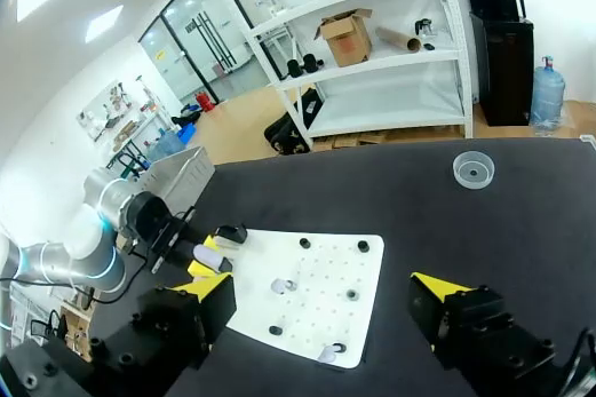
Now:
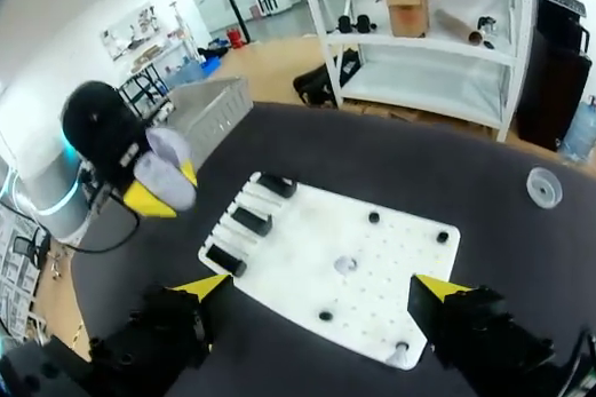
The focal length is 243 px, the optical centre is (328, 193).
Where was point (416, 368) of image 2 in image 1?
[361, 367]
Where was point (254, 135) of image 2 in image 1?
[216, 195]
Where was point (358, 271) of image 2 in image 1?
[298, 290]
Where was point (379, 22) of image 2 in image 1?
[324, 57]
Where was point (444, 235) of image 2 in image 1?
[363, 244]
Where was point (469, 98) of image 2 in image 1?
[429, 104]
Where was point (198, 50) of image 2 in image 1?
[172, 120]
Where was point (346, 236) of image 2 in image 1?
[286, 263]
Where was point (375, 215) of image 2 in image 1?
[305, 240]
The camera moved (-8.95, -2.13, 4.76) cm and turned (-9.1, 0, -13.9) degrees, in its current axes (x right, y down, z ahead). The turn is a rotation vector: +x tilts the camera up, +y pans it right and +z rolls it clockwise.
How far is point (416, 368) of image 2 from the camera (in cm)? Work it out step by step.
Same point in image 1: (361, 367)
Lens distortion: too large to triangulate
Estimated depth ≈ 17.3 cm
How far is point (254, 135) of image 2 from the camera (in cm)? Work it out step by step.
Same point in image 1: (216, 195)
Lens distortion: too large to triangulate
Estimated depth ≈ 43.8 cm
